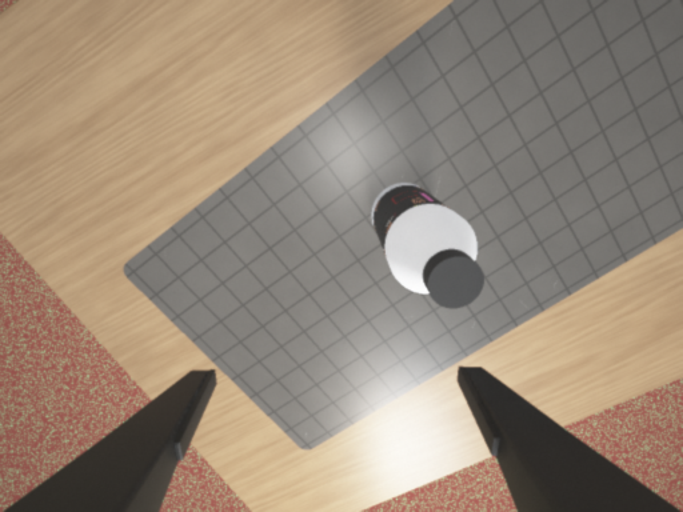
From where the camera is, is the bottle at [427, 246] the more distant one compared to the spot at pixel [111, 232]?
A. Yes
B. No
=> B
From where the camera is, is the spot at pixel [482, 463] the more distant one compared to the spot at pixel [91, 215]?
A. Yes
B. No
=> A
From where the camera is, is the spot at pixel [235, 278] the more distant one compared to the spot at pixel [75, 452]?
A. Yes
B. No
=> B
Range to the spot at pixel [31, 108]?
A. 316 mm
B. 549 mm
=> A
